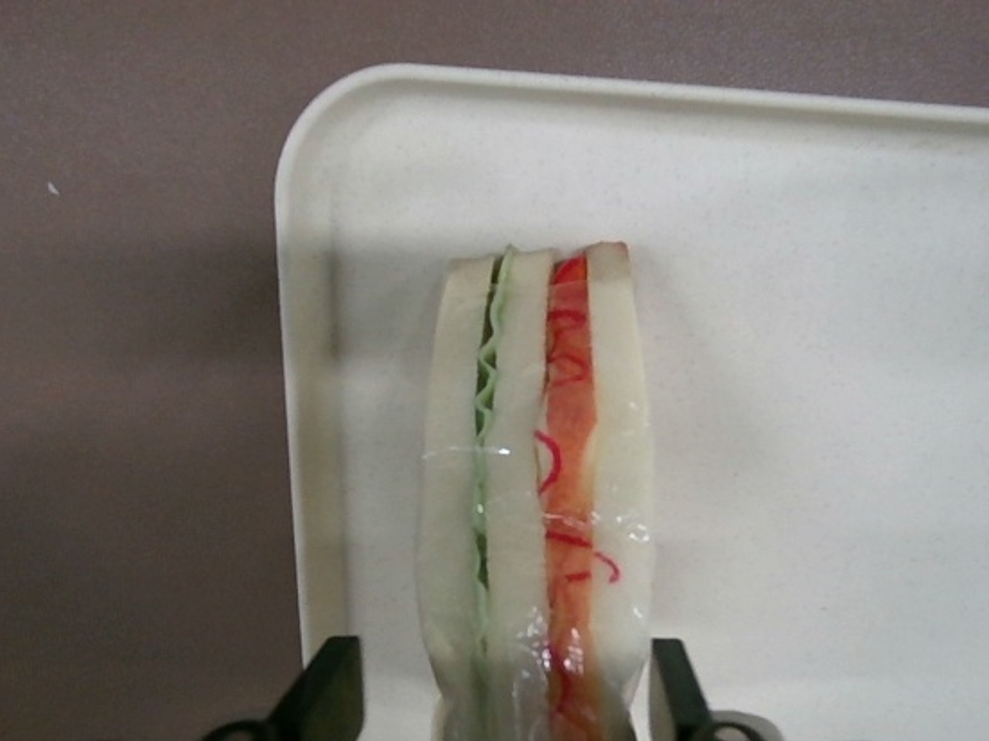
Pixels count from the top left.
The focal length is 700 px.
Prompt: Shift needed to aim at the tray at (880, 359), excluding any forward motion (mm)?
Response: 103 mm to the right; 69 mm up

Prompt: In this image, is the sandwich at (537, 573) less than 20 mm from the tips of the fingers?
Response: no

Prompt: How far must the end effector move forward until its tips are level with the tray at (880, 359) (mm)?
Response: 45 mm

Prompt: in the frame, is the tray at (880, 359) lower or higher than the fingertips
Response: higher

